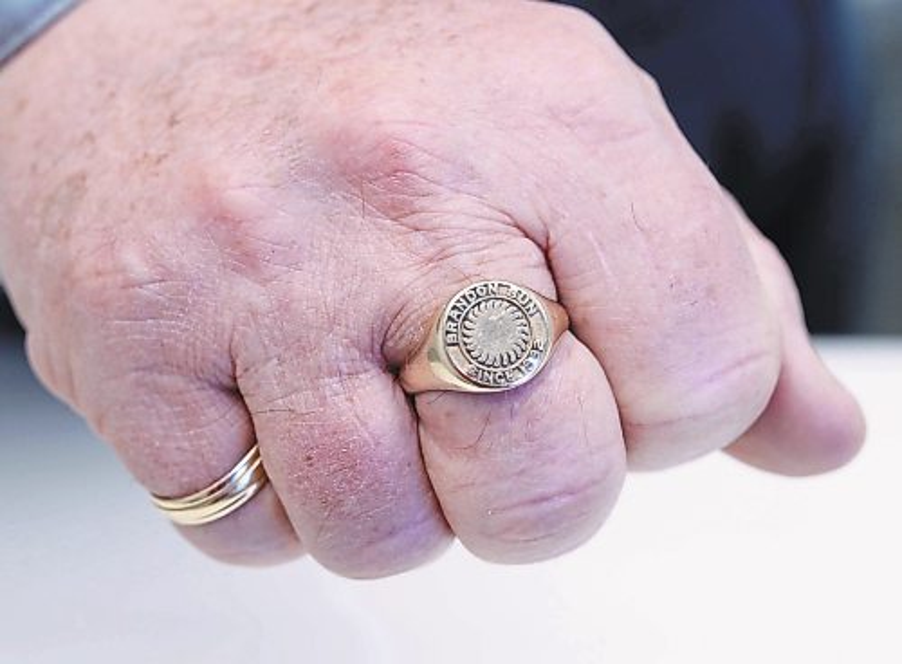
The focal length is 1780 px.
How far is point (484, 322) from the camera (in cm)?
21.3
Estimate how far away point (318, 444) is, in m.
0.219
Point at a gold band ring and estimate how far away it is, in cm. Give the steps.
Location: (486, 340)
Edge pixels: (401, 378), (561, 307)
Size in the image = sqrt((561 - 401)^2 + (378 - 307)^2) = 175 px
Real size ≈ 2.1 cm
Distance from the camera = focal length * real size / size in the image = 1780 * 2.1 / 175 = 21.4 cm
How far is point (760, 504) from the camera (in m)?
0.286
